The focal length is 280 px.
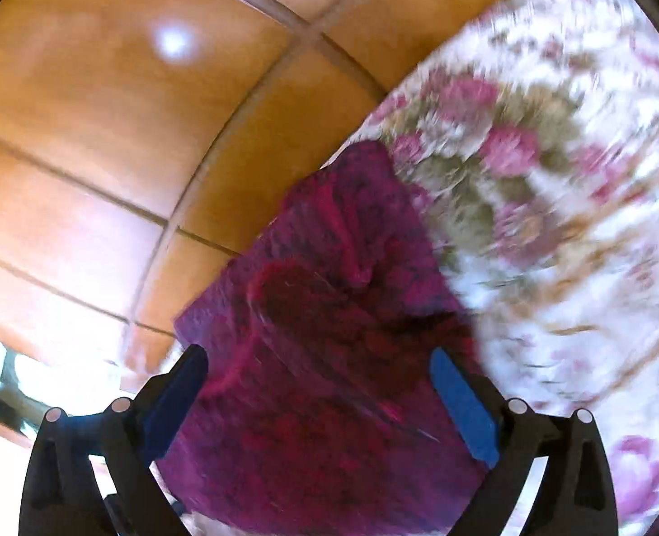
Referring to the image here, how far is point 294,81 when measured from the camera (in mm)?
313

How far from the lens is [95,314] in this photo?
19.73 inches

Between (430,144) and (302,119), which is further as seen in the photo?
(302,119)

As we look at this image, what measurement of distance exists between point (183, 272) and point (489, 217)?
0.523 meters

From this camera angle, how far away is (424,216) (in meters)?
0.220

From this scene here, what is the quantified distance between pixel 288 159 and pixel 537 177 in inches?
13.61

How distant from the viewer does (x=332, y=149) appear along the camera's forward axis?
1.330 ft

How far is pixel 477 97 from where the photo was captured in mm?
205

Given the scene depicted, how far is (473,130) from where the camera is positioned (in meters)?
0.202

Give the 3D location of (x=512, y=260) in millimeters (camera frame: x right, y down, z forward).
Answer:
(121, -5, 153)

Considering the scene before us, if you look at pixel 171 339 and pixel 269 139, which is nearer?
pixel 269 139

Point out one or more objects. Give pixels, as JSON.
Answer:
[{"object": "garment", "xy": [331, 376]}]

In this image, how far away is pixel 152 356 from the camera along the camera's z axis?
2.273 feet

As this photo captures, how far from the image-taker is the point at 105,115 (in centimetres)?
23.7

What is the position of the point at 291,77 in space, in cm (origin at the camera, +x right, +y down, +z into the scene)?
(-4.9, -25.8, 30.8)

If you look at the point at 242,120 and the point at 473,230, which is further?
the point at 242,120

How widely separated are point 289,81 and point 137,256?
408 mm

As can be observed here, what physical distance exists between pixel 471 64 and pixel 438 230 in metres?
0.215
